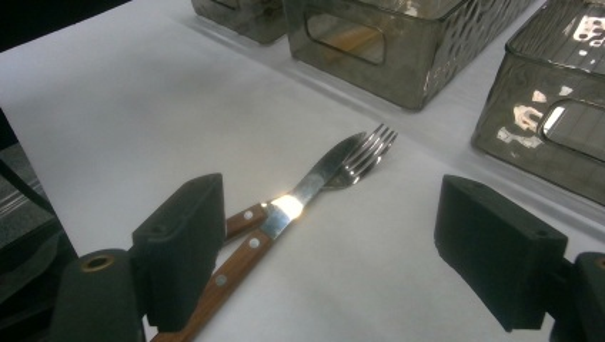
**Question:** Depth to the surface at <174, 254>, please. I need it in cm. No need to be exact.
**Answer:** 7 cm

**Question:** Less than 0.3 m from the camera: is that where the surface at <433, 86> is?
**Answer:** yes

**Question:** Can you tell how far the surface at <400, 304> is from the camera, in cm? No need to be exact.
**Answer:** 16 cm

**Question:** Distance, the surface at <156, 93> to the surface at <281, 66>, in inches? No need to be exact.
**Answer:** 5 in

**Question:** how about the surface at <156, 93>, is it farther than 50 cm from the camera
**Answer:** no

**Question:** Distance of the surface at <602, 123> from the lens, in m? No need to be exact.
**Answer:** 0.22 m

